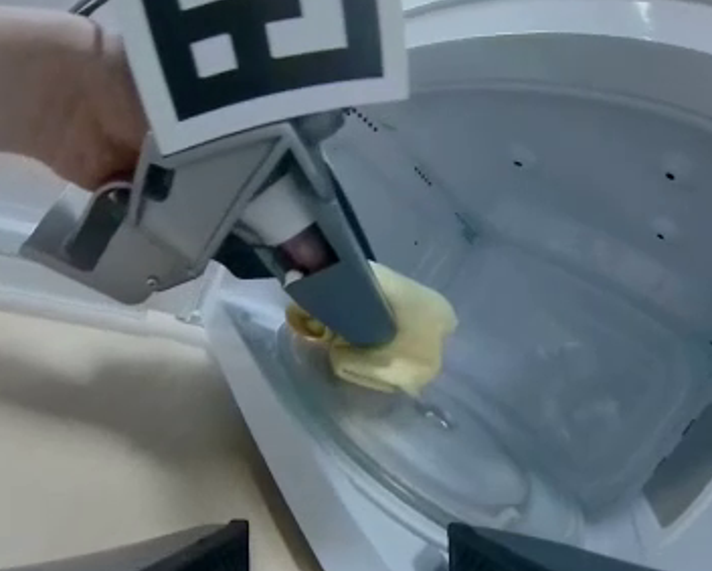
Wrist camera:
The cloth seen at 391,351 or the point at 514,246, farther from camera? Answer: the point at 514,246
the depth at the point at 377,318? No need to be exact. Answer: 155 millimeters
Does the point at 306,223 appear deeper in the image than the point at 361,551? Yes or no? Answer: yes
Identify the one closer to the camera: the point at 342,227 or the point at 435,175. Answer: the point at 342,227
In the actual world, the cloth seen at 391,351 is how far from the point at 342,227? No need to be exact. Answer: 79 millimeters
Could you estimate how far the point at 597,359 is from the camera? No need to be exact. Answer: 242 millimeters
